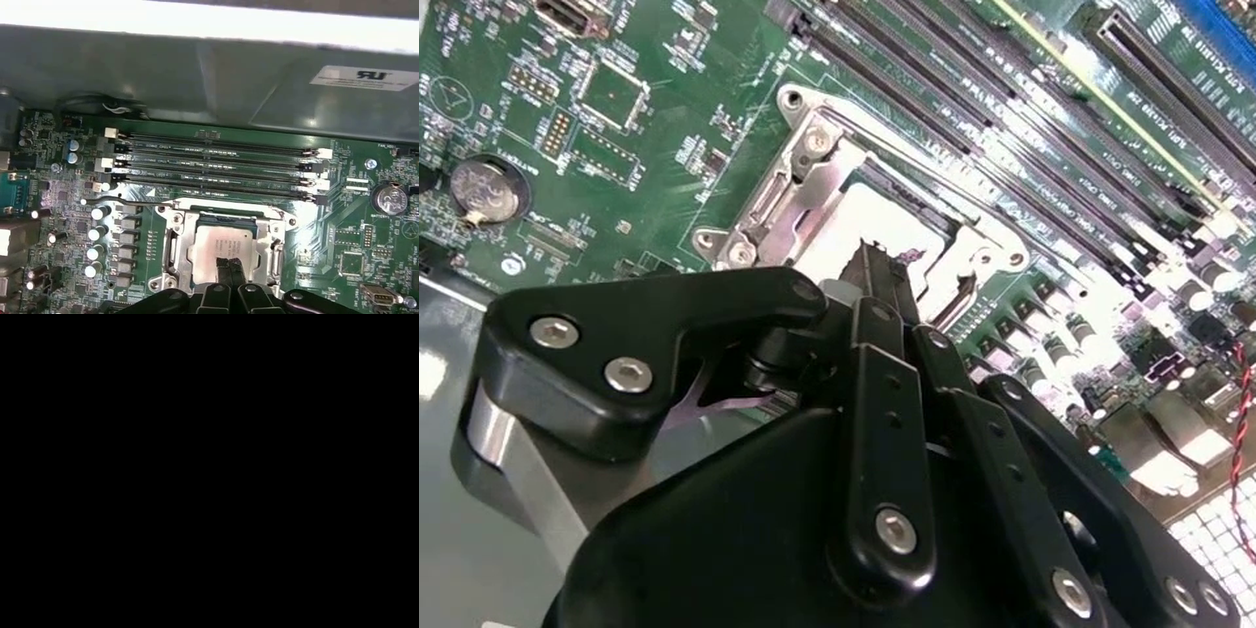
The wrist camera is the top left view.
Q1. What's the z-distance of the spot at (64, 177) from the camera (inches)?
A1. Its depth is about 7.5 in.

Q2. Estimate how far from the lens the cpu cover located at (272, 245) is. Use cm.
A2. Roughly 17.9 cm.

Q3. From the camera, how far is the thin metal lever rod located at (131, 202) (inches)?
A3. Close to 6.5 in.

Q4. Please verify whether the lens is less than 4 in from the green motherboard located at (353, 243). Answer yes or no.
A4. no

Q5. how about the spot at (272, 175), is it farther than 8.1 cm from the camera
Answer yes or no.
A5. yes

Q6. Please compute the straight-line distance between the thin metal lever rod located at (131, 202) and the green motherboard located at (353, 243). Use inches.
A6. Roughly 6.2 in.

